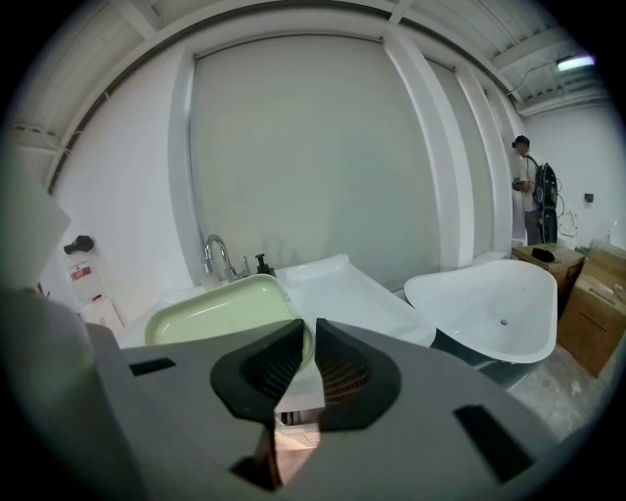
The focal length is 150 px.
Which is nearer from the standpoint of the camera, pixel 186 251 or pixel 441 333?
pixel 441 333

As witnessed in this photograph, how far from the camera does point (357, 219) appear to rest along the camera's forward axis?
78.8cm

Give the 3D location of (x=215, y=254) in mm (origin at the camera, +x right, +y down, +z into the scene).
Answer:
(-547, 38, 736)

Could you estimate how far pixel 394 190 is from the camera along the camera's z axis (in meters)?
0.782

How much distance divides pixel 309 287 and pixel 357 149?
0.768 m

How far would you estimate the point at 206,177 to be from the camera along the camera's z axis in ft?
2.162

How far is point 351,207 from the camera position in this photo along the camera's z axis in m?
0.773

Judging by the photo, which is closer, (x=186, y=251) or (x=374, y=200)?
(x=186, y=251)

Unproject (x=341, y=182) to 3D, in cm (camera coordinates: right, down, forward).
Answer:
(15.0, -35.1, 74.4)

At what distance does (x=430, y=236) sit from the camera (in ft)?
2.826

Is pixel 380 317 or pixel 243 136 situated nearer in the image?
pixel 380 317

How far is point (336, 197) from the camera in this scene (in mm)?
755

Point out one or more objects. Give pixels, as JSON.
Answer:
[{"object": "dish", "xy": [220, 308]}]

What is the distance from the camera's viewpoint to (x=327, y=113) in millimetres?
663

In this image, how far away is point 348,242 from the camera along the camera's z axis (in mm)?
804

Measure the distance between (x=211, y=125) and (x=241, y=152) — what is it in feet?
0.949

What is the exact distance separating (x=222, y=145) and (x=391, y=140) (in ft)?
3.239

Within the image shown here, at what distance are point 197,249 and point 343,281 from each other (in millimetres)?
767
